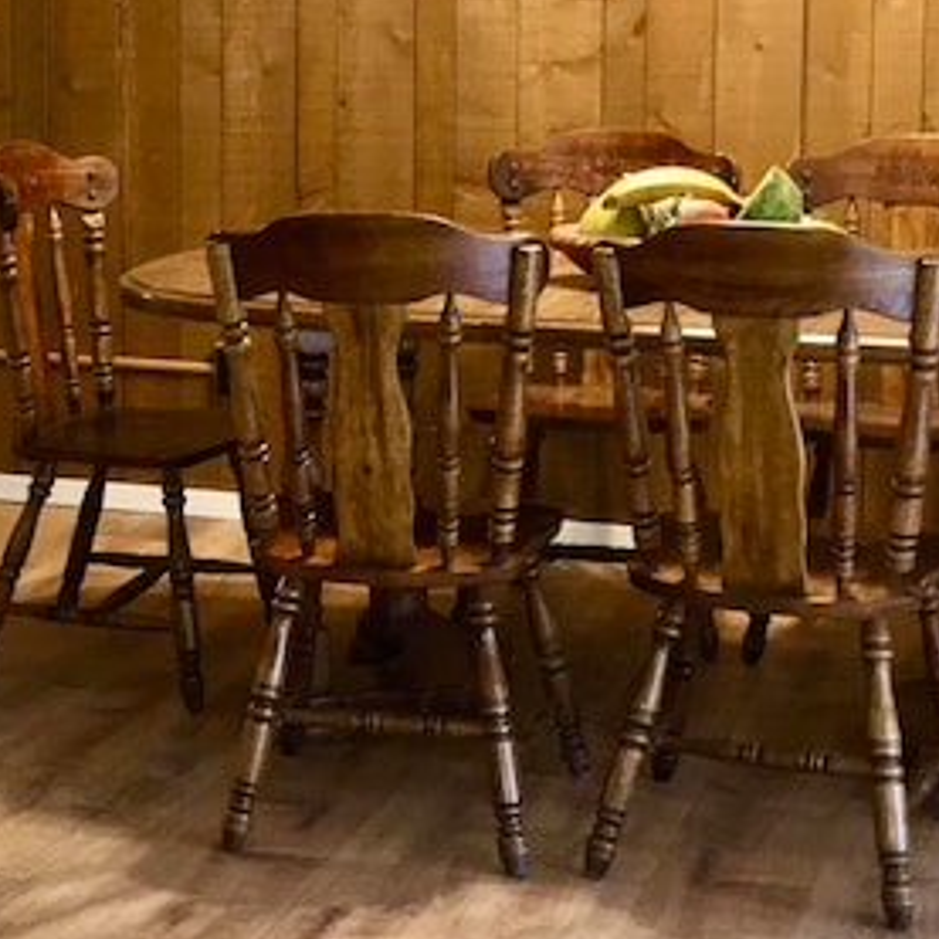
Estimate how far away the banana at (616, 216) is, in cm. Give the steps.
Endpoints: (575, 226), (649, 225)
True size ≈ 10.6 cm
Apparent size = √((649 − 575)² + (226 − 225)²) = 74 px
Focal length ≈ 2310 px
Depth = focal length × true size ÷ apparent size = 2310 × 10.6 ÷ 74 = 330.9 cm
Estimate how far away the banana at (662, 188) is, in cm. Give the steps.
Endpoints: (602, 193), (740, 196)
True size ≈ 20.0 cm
Apparent size = √((740 − 602)² + (196 − 193)²) = 138 px
Depth = focal length × true size ÷ apparent size = 2310 × 20.0 ÷ 138 = 334.8 cm
